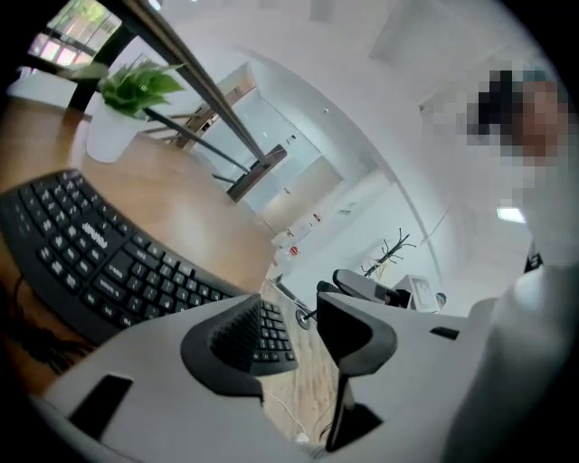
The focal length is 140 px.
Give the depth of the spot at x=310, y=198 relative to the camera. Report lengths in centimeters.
Looks like 330.4 cm.
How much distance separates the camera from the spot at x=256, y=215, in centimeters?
335.7 cm from the camera.
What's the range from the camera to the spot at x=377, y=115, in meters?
About 1.332 m from the camera.
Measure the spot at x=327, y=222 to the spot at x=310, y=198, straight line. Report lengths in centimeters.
Close to 116.3 cm.
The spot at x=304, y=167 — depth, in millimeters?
Roughly 3203 mm.
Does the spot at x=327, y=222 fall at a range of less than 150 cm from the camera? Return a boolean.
False
